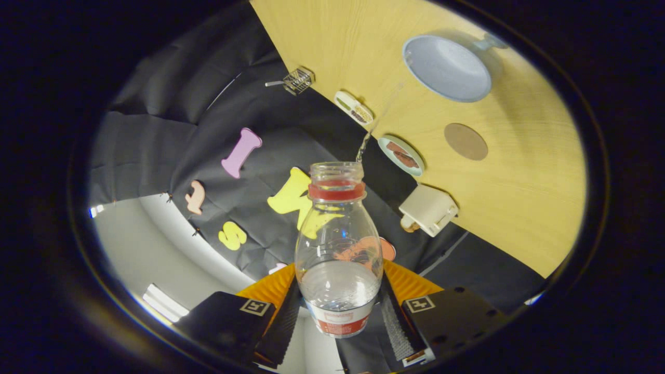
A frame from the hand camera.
Tell me how far into the scene the thin stream located at (371,135) sits, measured from the camera. Measure in cm.
74.0
Tell me how far into the scene the oval dish located at (354,107) sits, measured from the camera. Measure in cm.
52.4
Tell me how far into the scene the round brown coaster located at (466,141) sits, measured from the camera. Measure in cm.
25.8
Tell me how far into the scene the point at (361,280) sits, measured from the camera. Measure in cm.
9.0
Tell me how far into the scene the point at (263,275) sits, measured from the camera. Measure in cm.
102.7
Tell me how far into the scene the point at (209,241) sits, measured from the camera. Measure in cm.
100.3
the depth at the point at (455,248) in cm?
81.9
